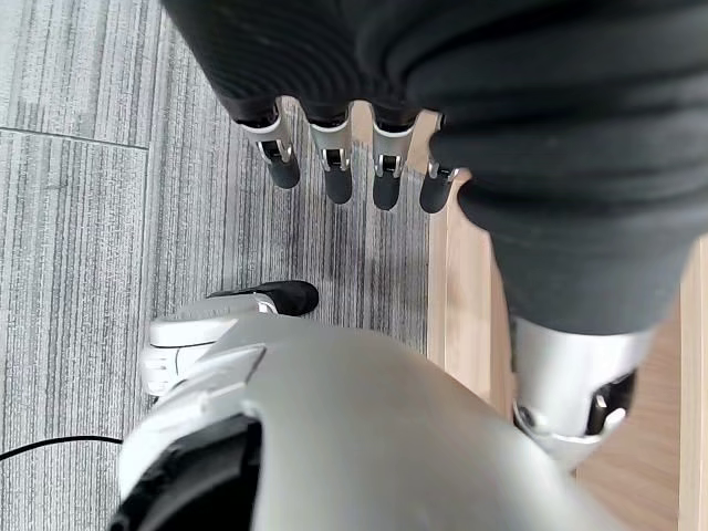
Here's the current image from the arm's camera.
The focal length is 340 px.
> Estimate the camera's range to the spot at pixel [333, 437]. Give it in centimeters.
It's about 8.4 centimeters away.
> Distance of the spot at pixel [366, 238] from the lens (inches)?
Somewhere near 25.9 inches.
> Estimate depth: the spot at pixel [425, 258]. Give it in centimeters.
Roughly 70.0 centimeters.
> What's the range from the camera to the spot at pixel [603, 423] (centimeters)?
8.0 centimeters, roughly.
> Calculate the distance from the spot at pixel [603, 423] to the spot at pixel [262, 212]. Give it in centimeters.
Close to 58.2 centimeters.
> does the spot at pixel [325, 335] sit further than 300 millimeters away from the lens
no
